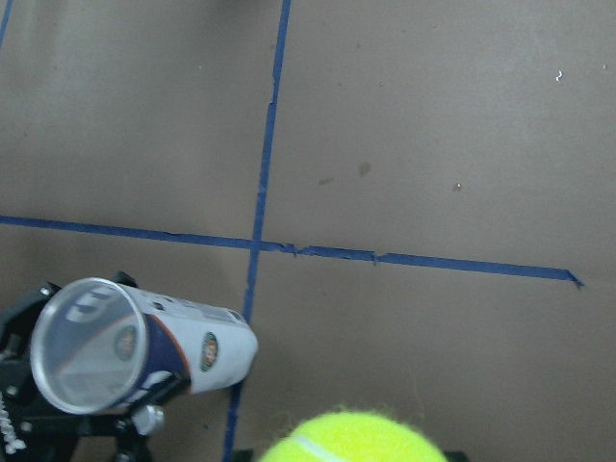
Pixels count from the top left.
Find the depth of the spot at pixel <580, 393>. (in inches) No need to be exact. 15 in
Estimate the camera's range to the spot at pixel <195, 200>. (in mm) 499 mm
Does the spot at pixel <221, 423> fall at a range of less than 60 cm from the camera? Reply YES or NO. YES
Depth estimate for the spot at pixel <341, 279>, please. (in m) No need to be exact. 0.45 m
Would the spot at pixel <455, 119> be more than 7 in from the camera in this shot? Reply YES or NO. YES
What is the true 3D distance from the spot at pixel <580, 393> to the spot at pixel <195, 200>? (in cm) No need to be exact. 42 cm
